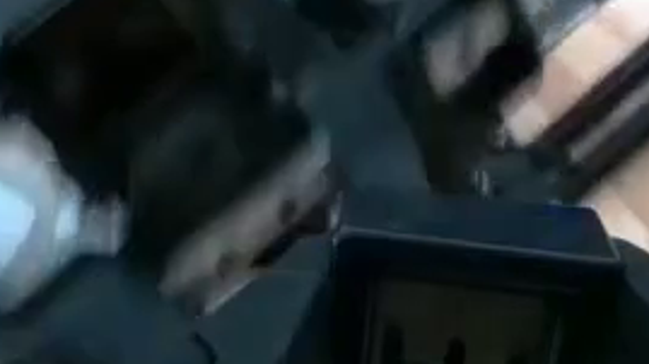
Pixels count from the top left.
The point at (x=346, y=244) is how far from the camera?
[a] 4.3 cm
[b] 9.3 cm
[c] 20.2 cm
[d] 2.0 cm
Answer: b
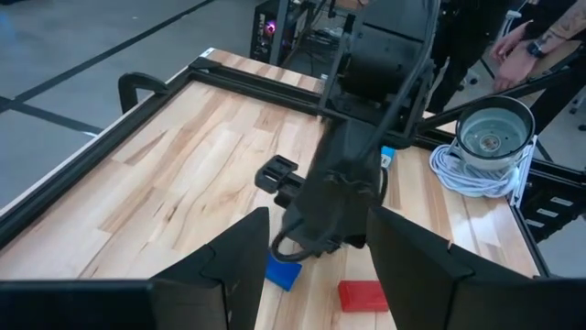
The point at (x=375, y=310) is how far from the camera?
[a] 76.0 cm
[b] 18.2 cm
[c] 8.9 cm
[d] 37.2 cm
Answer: d
